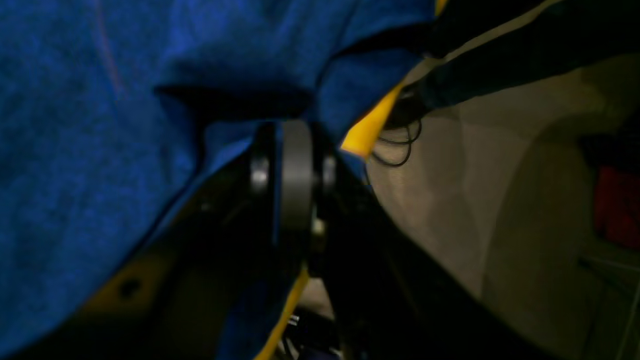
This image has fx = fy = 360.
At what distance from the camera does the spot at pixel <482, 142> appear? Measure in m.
I'd say 1.191 meters.
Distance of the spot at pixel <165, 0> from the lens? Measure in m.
Estimated at 0.115 meters.
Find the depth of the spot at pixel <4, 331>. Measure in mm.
Somewhere near 97 millimeters.
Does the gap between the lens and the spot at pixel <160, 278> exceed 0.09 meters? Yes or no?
No
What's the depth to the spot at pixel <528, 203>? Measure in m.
1.241 meters, roughly.
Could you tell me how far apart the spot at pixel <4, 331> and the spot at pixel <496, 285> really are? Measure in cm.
Close to 128.8 centimeters.
